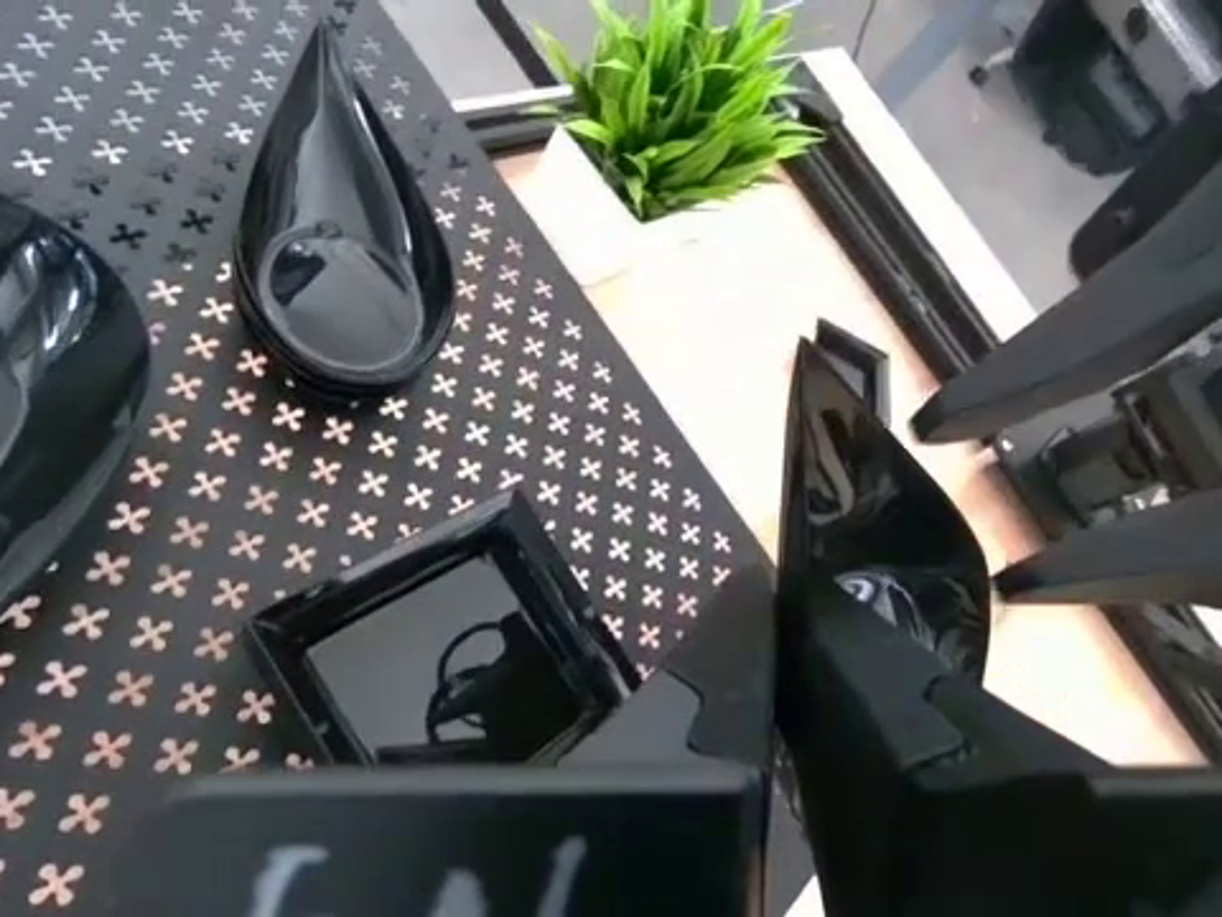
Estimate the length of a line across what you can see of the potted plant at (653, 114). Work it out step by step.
Physical span ≈ 13.3 cm
Edges: (537, 168), (782, 56)
Apparent span = √((782 - 537)² + (168 - 56)²) = 269 px
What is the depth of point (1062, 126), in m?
0.175
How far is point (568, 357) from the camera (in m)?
0.252
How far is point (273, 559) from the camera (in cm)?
18.4
